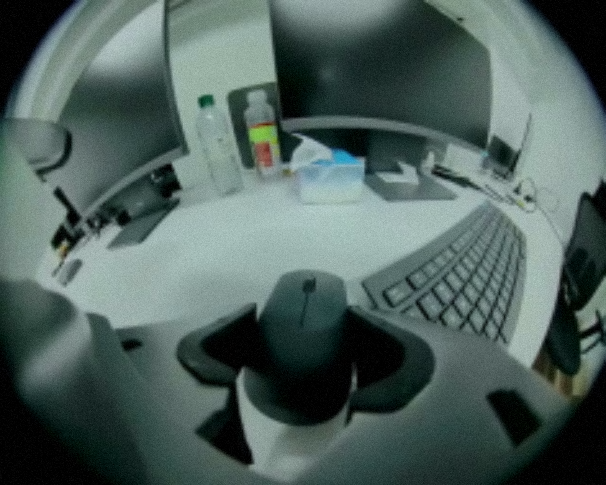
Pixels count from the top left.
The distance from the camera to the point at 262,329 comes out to 9.4 cm.
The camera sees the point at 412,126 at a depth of 18.2 cm.
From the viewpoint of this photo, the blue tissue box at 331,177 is 20.5 cm away.
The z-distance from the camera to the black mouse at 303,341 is 8.2 cm.
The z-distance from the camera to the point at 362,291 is 11.8 cm.
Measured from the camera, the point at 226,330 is 6.8 cm away.
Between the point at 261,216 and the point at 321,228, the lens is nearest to the point at 321,228.
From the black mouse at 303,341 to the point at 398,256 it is 12.9 cm.
